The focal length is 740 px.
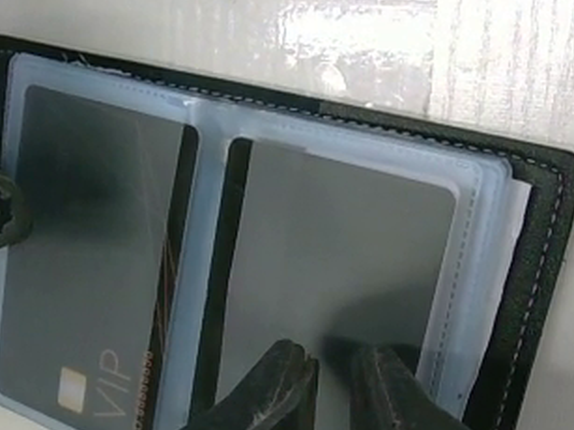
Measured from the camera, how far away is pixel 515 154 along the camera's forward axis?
0.482 ft

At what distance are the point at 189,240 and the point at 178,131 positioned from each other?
2.5 centimetres

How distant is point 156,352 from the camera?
182mm

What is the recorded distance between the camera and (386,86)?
16.0 cm

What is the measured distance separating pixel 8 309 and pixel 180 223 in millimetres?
66

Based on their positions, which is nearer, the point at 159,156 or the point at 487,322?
the point at 487,322

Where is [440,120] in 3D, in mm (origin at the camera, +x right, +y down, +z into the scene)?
(32, -20, 155)

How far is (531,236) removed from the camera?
143 mm

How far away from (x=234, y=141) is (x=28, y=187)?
6.3cm

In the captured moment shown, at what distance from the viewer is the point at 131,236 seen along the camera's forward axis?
0.184 meters

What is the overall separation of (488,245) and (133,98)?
0.093 meters

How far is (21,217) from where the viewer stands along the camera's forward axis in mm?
162

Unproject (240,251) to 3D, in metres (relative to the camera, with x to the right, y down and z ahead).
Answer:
(-0.010, 0.008, 0.169)

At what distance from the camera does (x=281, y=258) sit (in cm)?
16.4

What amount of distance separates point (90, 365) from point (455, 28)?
12.2 cm

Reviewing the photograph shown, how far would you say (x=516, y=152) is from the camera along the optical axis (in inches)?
5.78

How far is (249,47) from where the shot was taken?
0.173 metres

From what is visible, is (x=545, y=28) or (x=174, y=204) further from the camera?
(x=174, y=204)

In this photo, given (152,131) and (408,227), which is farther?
(152,131)

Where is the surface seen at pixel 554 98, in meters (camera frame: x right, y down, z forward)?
(0.053, -0.023, 0.144)
